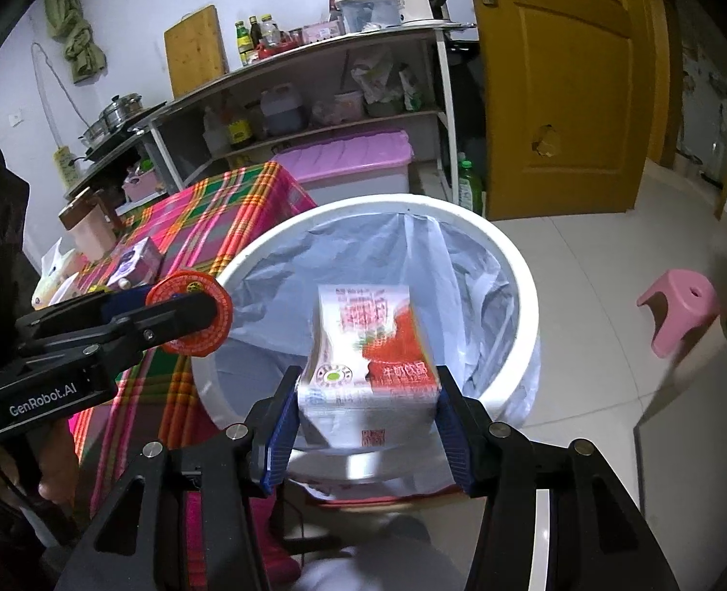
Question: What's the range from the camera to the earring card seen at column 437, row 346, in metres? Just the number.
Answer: Not in frame.

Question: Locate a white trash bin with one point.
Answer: column 521, row 275

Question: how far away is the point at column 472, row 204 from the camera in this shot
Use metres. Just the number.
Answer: 0.985

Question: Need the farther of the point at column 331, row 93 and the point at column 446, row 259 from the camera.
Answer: point at column 331, row 93

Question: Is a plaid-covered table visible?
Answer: Yes.

